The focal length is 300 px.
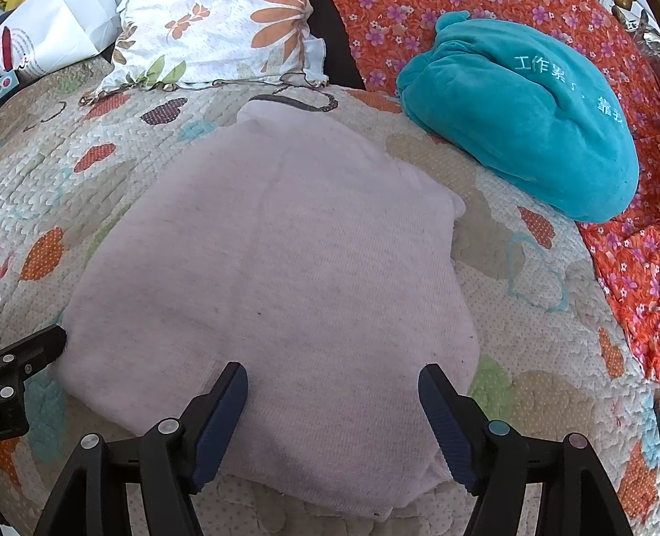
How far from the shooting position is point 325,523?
99 millimetres

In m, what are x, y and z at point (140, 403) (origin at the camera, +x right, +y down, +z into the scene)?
(-0.082, 0.057, 0.098)

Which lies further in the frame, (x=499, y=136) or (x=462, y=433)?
(x=499, y=136)

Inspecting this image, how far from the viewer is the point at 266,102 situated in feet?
0.853

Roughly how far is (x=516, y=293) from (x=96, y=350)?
0.292 m

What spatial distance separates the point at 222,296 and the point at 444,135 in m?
0.328

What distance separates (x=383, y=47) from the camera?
39.5cm

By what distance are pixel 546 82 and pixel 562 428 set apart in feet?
1.162

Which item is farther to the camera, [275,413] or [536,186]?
[536,186]

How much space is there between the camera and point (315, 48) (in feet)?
1.259

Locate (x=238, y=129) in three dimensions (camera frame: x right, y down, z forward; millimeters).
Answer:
(-74, -113, 212)

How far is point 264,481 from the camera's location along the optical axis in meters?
0.100

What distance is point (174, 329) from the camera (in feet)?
0.390

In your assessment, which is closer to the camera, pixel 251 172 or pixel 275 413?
pixel 275 413

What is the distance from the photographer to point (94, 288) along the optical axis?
0.118 meters

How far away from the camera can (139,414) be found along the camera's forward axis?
3.77 inches

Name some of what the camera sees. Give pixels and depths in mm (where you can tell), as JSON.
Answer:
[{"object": "pale pink knit garment", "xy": [280, 275], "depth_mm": 142}, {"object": "teal plush cushion", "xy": [521, 116], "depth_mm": 247}, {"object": "floral pillow", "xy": [213, 20]}, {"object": "white bag", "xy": [49, 30]}, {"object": "orange floral cover", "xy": [651, 270]}, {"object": "heart-patterned quilt", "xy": [530, 390], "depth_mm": 159}]

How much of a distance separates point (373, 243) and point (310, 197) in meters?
0.049
